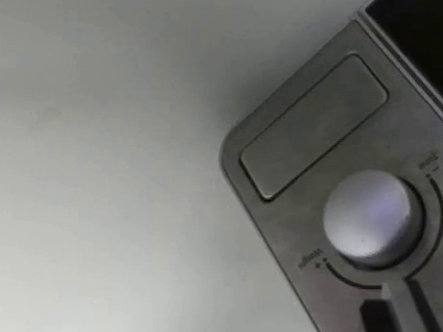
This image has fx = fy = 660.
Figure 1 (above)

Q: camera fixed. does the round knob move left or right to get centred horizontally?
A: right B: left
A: B: left
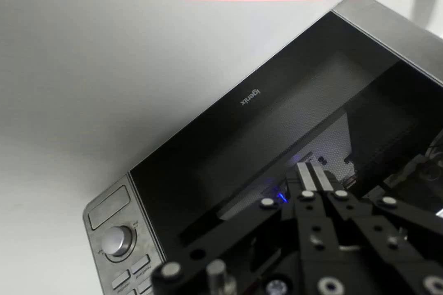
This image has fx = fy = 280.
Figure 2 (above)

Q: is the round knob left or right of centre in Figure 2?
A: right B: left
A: B: left
